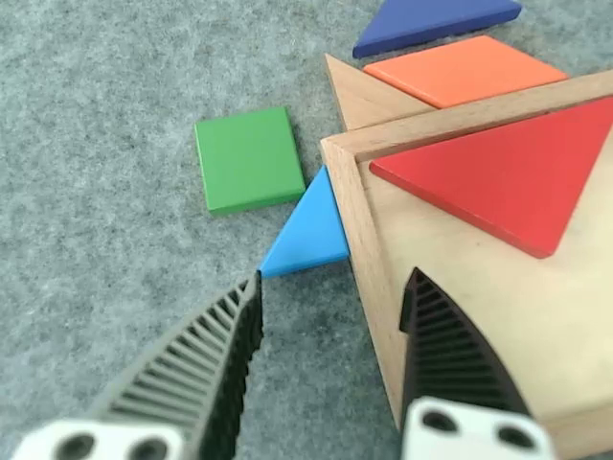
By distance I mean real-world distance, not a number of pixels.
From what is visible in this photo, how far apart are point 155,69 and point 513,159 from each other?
125 millimetres

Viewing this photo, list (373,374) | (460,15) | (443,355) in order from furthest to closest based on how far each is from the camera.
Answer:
(460,15)
(373,374)
(443,355)

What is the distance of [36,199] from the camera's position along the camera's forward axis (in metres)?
0.142

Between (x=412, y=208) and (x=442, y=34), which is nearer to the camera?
(x=412, y=208)

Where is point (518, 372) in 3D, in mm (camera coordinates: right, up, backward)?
(66, -44, -131)

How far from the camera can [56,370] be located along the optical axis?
13.1 centimetres

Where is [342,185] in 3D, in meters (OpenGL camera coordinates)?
(0.014, 0.012, -0.136)

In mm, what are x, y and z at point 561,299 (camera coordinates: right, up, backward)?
(82, -23, -136)

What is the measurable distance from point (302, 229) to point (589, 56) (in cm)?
13.4

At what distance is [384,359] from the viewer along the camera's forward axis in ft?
0.408

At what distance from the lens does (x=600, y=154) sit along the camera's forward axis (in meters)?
0.147

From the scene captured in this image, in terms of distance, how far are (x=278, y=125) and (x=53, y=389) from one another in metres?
0.107

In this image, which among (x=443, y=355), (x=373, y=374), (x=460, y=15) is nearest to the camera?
(x=443, y=355)

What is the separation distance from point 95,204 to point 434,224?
0.110 m

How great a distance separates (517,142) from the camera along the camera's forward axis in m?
0.140

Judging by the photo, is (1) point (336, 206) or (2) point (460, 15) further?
(2) point (460, 15)

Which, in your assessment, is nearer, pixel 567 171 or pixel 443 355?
pixel 443 355

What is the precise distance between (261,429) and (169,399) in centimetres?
5.9

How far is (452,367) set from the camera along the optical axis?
0.081 m

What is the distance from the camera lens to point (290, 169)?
140 millimetres

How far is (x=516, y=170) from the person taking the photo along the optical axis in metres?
0.138

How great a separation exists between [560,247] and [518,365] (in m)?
0.040

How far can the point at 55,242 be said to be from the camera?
0.455 ft
